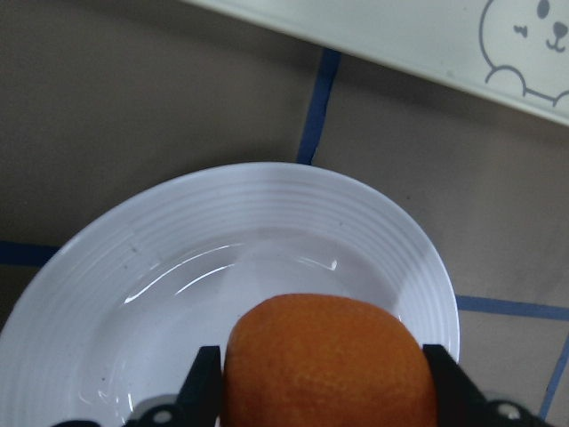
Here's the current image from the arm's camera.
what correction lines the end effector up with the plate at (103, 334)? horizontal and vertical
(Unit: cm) left 8.9, up 0.6
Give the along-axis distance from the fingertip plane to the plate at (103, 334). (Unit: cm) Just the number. 1.2
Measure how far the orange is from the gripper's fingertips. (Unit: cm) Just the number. 3.5
